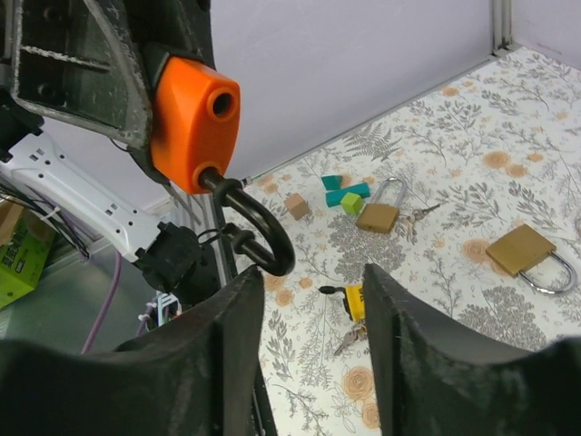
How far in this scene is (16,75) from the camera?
165 millimetres

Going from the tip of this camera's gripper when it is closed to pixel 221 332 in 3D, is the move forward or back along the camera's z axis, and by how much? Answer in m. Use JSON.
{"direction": "back", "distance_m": 0.065}

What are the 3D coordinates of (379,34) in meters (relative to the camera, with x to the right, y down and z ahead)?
(0.181, -0.369, 0.782)

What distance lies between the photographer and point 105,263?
82.7cm

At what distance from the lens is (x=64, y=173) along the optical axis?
1.664ft

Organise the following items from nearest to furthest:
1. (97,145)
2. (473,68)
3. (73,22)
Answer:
(73,22), (97,145), (473,68)

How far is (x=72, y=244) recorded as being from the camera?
0.857 meters

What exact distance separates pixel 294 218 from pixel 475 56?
0.577 m

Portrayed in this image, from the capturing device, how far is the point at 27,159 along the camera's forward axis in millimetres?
485

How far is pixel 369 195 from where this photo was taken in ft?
2.184

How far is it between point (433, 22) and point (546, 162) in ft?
1.314

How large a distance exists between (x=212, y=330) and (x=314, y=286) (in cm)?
51.1

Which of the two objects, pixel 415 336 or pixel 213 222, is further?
pixel 213 222

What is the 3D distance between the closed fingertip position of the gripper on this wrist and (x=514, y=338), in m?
0.393

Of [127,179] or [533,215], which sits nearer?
[533,215]

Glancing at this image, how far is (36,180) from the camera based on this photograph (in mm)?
492

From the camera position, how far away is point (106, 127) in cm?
14.8

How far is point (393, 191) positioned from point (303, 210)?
0.519 ft

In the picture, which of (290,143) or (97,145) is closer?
(97,145)

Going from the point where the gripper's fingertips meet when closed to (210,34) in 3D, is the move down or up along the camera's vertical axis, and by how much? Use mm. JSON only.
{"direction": "up", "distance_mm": 102}

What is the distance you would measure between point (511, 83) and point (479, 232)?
36.6 cm

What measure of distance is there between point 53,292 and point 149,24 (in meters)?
0.809

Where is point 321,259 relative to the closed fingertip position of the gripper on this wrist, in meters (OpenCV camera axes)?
(0.041, 0.045, 0.466)

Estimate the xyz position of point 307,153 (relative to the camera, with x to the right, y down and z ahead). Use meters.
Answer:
(0.036, -0.134, 0.824)

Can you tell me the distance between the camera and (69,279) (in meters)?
0.839

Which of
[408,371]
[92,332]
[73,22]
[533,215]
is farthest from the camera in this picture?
[92,332]

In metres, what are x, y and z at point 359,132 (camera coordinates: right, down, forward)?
(0.140, -0.174, 0.795)
